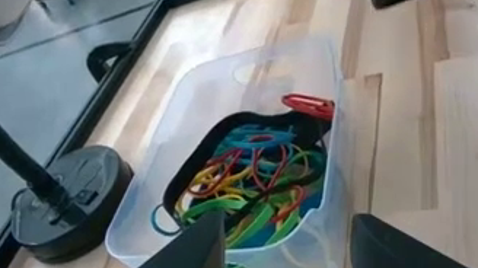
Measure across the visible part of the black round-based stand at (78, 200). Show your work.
Physical size ≈ 11.5 cm
Edge pixels: (29, 249), (120, 159)
Size in pixels = √((120 - 29)² + (249 - 159)²) = 128 px
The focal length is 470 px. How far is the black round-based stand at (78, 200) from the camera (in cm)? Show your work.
Depth = focal length × physical size / size in pixels = 470 × 11.5 / 128 = 42.2 cm
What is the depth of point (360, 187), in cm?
34.5
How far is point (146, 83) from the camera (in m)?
0.62
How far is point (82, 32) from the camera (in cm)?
365.9
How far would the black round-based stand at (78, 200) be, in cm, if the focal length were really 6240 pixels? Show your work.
Depth = focal length × physical size / size in pixels = 6240 × 11.5 / 128 = 560.6 cm
